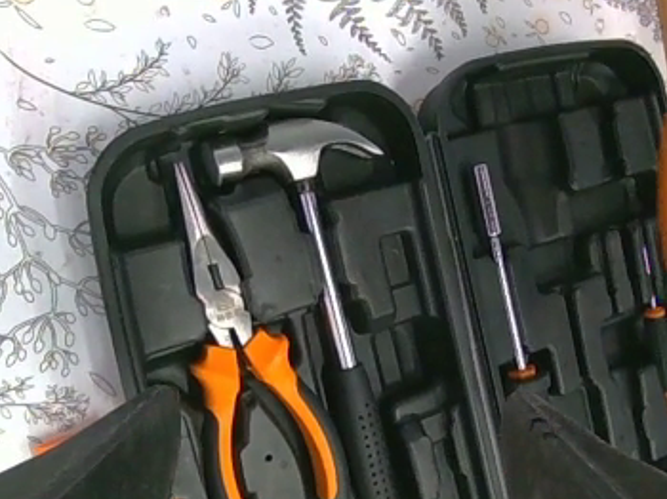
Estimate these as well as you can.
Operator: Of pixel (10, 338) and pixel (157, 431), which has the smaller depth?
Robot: pixel (157, 431)
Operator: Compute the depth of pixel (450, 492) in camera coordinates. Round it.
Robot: about 0.33 metres
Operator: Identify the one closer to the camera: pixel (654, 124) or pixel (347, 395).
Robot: pixel (347, 395)
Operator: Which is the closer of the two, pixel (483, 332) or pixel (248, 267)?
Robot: pixel (248, 267)
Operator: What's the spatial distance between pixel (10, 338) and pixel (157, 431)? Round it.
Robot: about 0.17 metres
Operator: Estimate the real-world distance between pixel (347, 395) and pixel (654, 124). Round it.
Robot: about 0.22 metres
